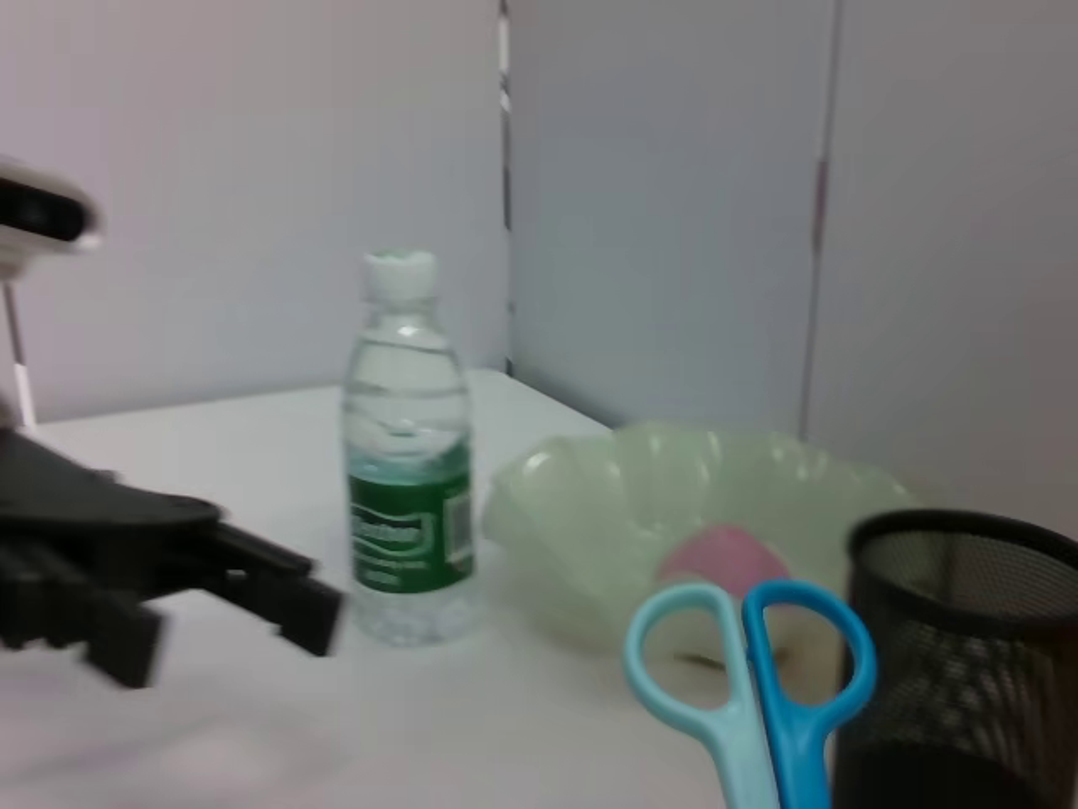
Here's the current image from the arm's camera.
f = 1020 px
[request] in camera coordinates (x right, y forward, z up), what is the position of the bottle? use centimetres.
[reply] (-6.3, 44.5, 0.5)
